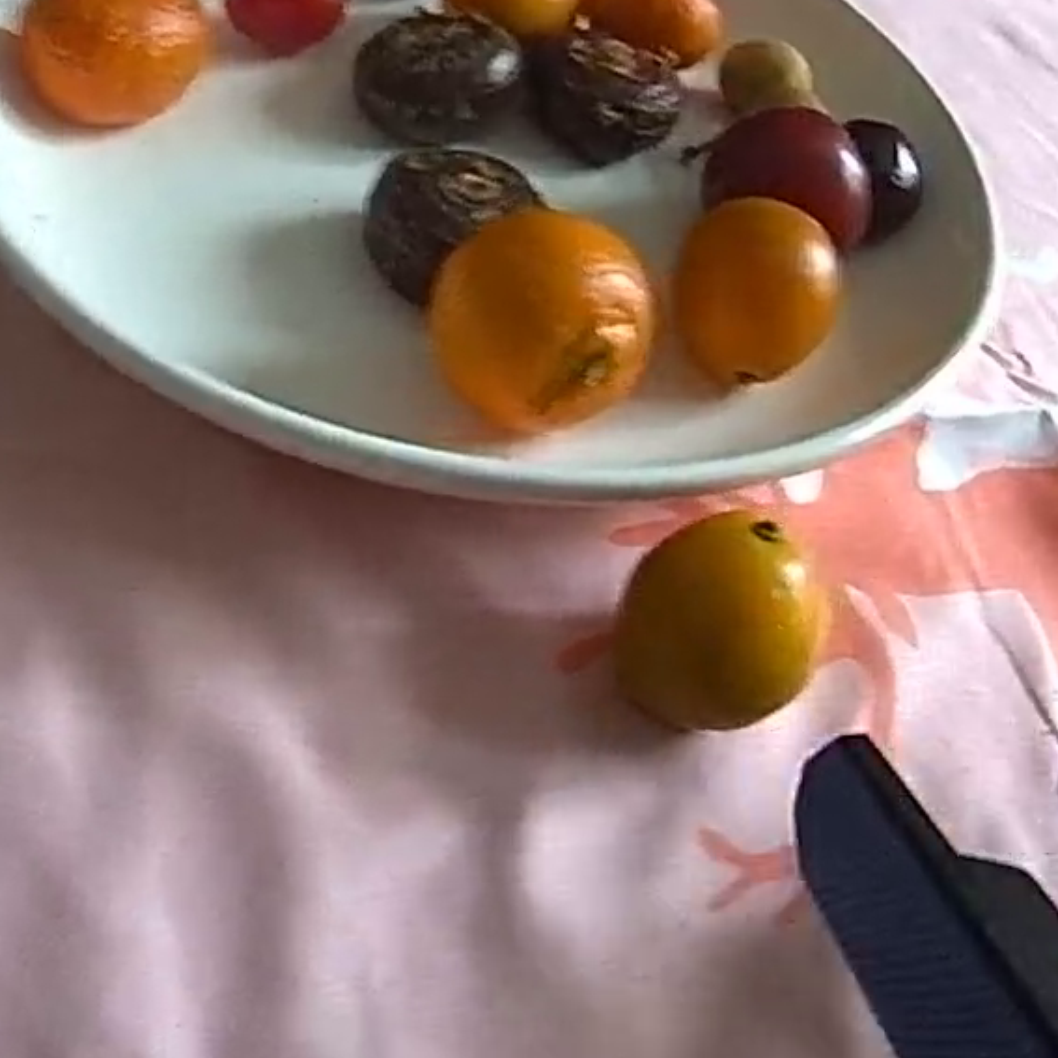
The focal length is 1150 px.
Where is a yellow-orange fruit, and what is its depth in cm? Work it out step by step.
Location: (723, 618)
Opposite edges: (624, 697), (807, 561)
Span in pixels = √((807 - 624)² + (697 - 561)²) = 228 px
Real span ≈ 3.8 cm
Distance = focal length × real span / span in pixels = 1150 × 3.8 / 228 = 19.2 cm
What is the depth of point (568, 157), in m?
0.281
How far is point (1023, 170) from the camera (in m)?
0.319
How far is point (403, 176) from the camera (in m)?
0.234
